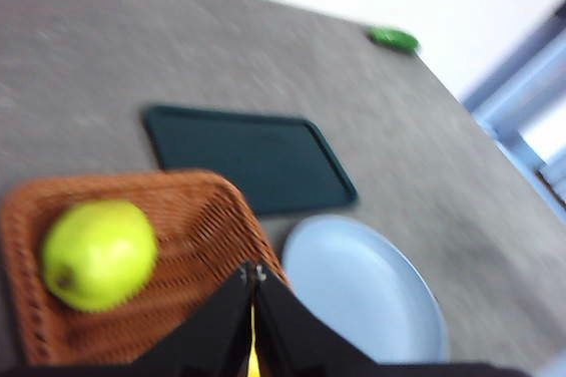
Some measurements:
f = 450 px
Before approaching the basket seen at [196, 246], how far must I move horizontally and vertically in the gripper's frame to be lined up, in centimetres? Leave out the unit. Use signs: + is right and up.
-5.2, -12.7
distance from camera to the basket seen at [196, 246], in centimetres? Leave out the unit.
41.8
